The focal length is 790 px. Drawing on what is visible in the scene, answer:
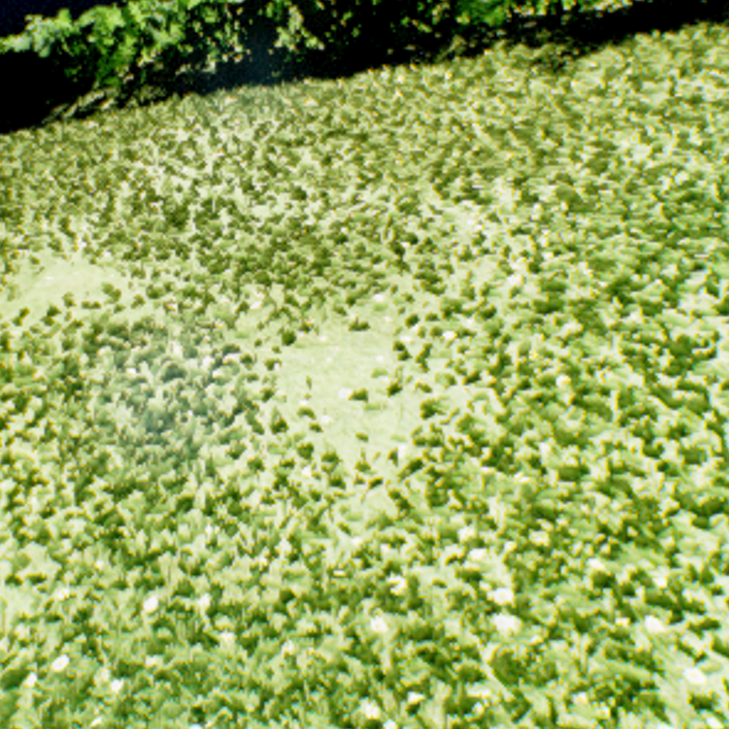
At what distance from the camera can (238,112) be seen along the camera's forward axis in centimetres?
1109

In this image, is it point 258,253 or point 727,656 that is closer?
point 727,656

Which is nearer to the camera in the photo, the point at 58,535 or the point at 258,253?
the point at 58,535

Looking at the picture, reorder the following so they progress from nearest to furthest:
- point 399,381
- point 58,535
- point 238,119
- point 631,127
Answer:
point 58,535, point 399,381, point 631,127, point 238,119

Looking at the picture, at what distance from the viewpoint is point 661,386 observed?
536 cm

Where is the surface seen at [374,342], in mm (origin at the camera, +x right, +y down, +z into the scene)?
(36, -204, 6088)

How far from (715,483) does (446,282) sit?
2.54 metres

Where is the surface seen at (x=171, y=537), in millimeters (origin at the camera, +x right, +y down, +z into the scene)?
(-1148, 976, 4733)

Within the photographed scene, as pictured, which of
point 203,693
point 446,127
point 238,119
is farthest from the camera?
point 238,119

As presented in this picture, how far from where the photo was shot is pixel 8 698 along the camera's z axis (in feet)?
12.9

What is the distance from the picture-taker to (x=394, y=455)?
16.6 ft

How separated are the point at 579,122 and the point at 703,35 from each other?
3188 millimetres

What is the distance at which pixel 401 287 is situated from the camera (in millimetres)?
6639

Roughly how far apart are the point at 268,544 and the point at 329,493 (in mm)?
524

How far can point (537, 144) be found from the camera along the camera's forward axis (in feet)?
27.7

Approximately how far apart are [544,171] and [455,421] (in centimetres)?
360

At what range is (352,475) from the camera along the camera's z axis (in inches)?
198

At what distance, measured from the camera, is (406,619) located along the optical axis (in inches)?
167

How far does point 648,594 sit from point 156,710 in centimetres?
231

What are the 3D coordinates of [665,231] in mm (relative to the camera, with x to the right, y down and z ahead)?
(2364, -1145, 6869)

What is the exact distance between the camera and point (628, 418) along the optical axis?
522cm

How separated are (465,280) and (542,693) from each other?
329 centimetres

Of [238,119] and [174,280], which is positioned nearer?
[174,280]
